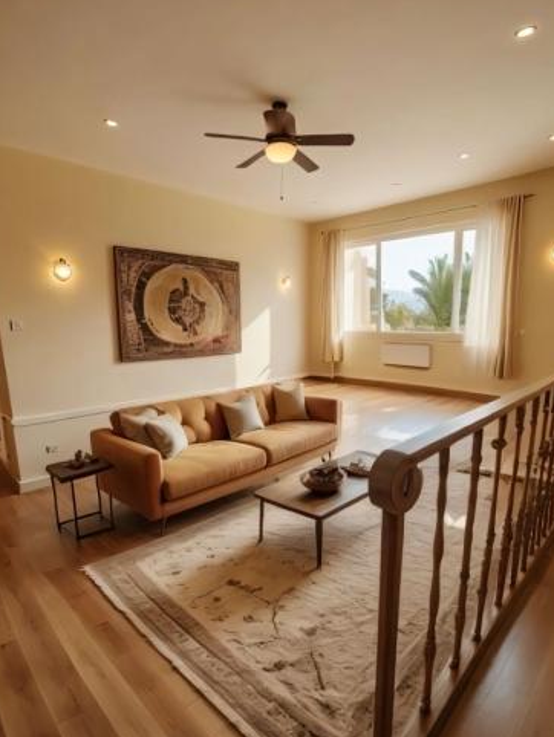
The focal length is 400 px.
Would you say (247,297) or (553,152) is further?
(247,297)

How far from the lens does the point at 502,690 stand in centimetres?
148

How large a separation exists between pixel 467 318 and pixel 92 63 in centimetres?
521

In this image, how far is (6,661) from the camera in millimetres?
1672

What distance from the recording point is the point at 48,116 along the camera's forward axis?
10.8 feet

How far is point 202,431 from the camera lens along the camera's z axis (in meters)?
3.52

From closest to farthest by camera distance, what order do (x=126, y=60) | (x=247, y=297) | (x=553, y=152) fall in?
(x=126, y=60)
(x=553, y=152)
(x=247, y=297)

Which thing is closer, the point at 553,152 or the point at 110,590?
the point at 110,590

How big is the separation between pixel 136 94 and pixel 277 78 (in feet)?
3.33

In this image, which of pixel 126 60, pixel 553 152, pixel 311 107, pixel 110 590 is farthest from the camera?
pixel 553 152

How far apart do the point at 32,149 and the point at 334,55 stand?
2.82 m

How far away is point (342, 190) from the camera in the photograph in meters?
5.54

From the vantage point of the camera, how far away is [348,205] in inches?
252

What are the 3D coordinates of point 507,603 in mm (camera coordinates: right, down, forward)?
(1103, 1127, 1847)

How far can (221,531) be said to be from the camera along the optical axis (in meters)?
2.73

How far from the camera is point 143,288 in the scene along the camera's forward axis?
4.70m

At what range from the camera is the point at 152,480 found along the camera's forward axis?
8.38 ft

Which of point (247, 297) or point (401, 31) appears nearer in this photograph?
point (401, 31)

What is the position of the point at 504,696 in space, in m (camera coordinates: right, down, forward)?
(0.87, 1.26, 1.45)

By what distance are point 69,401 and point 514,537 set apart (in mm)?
4015

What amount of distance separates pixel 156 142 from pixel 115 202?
0.98m

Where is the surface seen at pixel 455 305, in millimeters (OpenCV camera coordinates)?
(2740, -951, 6241)

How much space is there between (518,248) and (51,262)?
5460mm
